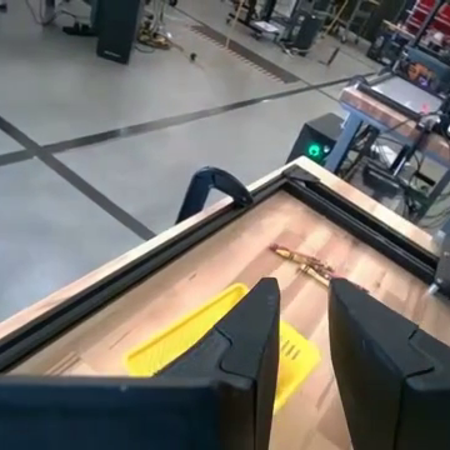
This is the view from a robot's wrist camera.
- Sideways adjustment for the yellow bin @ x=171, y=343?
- For the yellow bin @ x=171, y=343: 9.6cm to the left.
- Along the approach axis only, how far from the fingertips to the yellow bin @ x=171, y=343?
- Close to 19.8cm.
